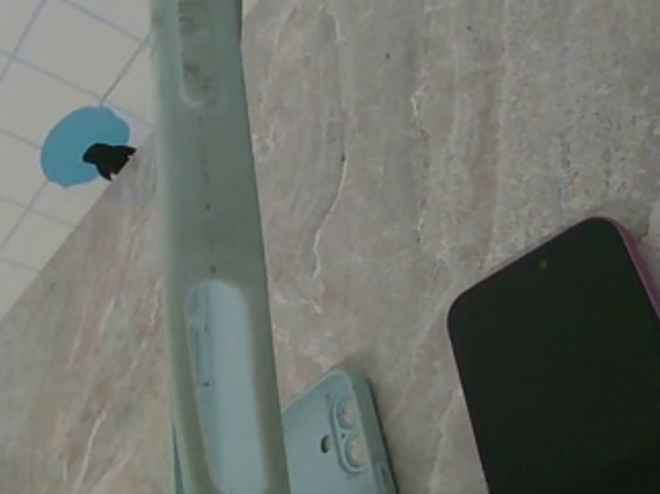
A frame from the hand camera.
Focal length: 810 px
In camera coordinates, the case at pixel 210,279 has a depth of 78 millimeters.
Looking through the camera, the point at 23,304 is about 703 millimeters away.
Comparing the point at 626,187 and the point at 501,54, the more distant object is the point at 501,54.
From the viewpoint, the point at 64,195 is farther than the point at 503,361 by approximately 372 millimeters.
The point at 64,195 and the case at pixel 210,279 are 616 millimeters apart.
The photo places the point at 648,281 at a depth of 255 millimeters.
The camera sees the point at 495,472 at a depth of 272 millimeters.
